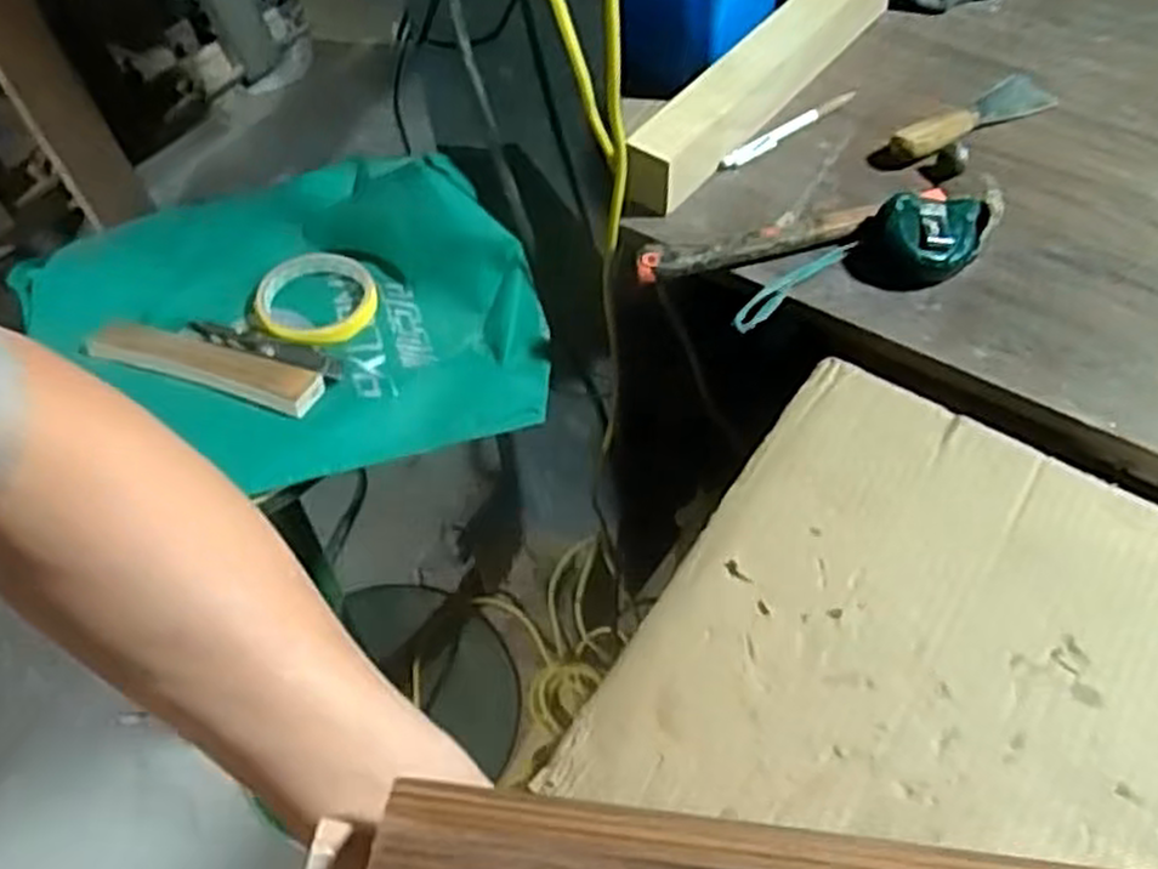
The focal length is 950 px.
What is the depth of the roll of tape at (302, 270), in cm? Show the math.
Opposite edges: (252, 299), (378, 299)
True size parallel to the image plane: about 9.7 cm
Size in the image = 378 - 252 = 126 px
Depth = focal length * true size / size in the image = 950 * 9.7 / 126 = 73.1 cm
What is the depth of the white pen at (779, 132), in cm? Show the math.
Opposite edges: (719, 168), (855, 93)
True size parallel to the image plane: about 12.4 cm
Size in the image = sqrt((855 - 719)^2 + (168 - 93)^2) = 155 px
Depth = focal length * true size / size in the image = 950 * 12.4 / 155 = 76.0 cm
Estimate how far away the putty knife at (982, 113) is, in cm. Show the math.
Opposite edges: (888, 148), (1041, 87)
True size parallel to the image plane: about 12.9 cm
Size in the image = sqrt((1041 - 888)^2 + (148 - 87)^2) = 165 px
Depth = focal length * true size / size in the image = 950 * 12.9 / 165 = 74.3 cm
